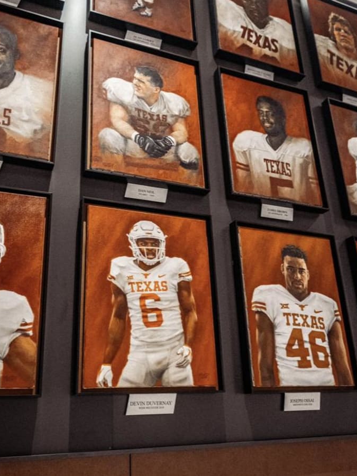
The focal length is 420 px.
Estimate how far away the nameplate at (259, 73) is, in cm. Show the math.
Opposite edges: (244, 68), (274, 77)
Real size ≈ 13.8 cm
Apparent size = √((274 − 244)² + (77 − 68)²) = 31 px
Depth = focal length × real size / apparent size = 420 × 13.8 / 31 = 187.0 cm
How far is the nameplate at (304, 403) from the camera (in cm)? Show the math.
Opposite edges: (283, 402), (320, 401)
Real size ≈ 12.2 cm
Apparent size = √((320 − 283)² + (402 − 401)²) = 37 px
Depth = focal length × real size / apparent size = 420 × 12.2 / 37 = 138.5 cm
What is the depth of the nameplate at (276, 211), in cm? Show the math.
Opposite edges: (260, 210), (293, 215)
Real size ≈ 12.7 cm
Apparent size = √((293 − 260)² + (215 − 210)²) = 33 px
Depth = focal length × real size / apparent size = 420 × 12.7 / 33 = 161.6 cm
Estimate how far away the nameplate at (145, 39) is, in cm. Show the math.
Opposite edges: (125, 34), (161, 44)
Real size ≈ 15.0 cm
Apparent size = √((161 − 125)² + (44 − 34)²) = 37 px
Depth = focal length × real size / apparent size = 420 × 15.0 / 37 = 170.3 cm
